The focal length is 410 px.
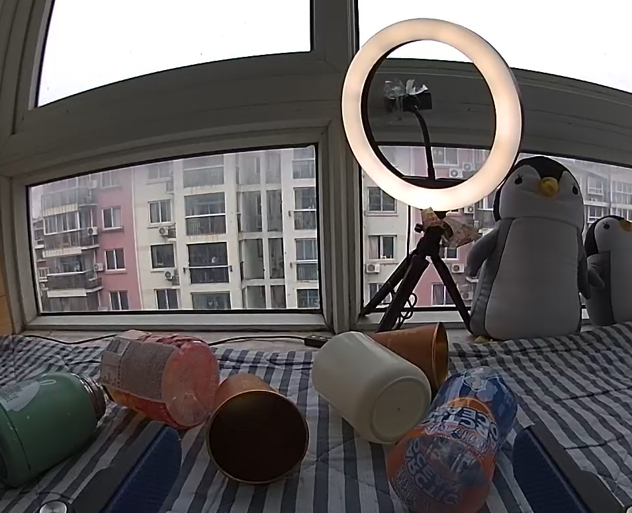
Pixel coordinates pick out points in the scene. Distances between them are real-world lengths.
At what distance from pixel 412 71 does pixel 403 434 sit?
0.513m

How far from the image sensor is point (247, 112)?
61.3 cm

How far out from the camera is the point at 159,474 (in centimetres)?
8.8

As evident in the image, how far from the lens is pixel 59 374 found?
0.298 meters

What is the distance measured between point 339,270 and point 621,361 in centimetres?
44.0

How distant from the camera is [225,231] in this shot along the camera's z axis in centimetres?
71.2

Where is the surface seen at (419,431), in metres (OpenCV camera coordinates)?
(0.061, 0.102, 0.219)

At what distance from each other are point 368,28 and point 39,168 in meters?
0.671

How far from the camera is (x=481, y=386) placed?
26.5 centimetres

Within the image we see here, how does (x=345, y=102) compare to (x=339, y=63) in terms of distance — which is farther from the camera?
(x=339, y=63)

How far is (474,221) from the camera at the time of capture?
0.557 meters

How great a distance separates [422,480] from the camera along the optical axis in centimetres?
20.3

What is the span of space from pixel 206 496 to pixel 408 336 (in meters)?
0.244

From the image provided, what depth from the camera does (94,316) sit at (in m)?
0.736

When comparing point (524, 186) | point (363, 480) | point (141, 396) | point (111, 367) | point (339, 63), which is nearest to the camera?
point (363, 480)

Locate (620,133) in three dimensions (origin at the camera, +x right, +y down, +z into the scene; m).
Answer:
(0.537, -0.245, 0.565)

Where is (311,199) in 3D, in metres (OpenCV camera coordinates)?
(-0.008, -0.096, 0.690)

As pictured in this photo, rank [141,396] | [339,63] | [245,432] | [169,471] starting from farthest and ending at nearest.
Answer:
[339,63] → [141,396] → [245,432] → [169,471]

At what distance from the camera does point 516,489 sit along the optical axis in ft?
0.731

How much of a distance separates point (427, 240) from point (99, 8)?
78.9 cm

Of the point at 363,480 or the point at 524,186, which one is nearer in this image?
the point at 363,480

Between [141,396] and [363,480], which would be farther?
[141,396]

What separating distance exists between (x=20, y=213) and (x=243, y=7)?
1.985ft
